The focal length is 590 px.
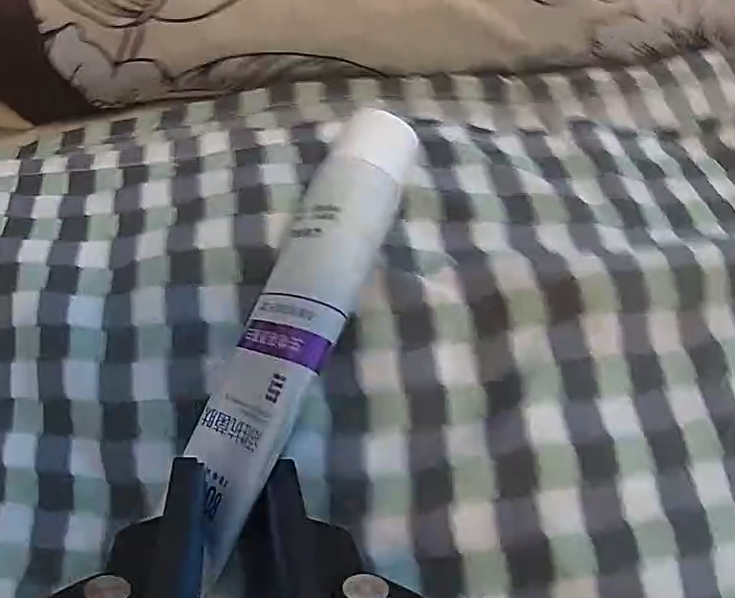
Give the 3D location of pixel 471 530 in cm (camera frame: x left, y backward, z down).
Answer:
(-2.3, -11.2, 4.6)

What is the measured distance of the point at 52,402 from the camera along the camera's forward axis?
12.7 centimetres

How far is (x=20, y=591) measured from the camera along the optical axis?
0.100 metres

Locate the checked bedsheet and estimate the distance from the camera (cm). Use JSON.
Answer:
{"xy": [635, 440], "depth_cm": 12.1}

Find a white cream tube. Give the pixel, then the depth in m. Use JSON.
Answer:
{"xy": [313, 290], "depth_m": 0.123}

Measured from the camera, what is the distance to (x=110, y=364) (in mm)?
133

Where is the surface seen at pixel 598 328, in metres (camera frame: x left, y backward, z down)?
(-0.057, -0.137, 0.006)

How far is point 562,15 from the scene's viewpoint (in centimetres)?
18.0

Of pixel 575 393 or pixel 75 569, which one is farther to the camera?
pixel 575 393

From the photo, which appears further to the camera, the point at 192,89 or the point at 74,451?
the point at 192,89

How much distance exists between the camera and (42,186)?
17.0 cm

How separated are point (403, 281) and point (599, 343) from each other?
0.168 feet

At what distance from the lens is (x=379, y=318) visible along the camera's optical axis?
14.0cm

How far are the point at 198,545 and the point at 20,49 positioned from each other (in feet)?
0.581

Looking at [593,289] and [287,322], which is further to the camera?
[593,289]

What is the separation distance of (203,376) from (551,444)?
8.0cm

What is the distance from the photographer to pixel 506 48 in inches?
7.36

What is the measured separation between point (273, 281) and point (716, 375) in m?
0.112

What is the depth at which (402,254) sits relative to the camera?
15.2cm
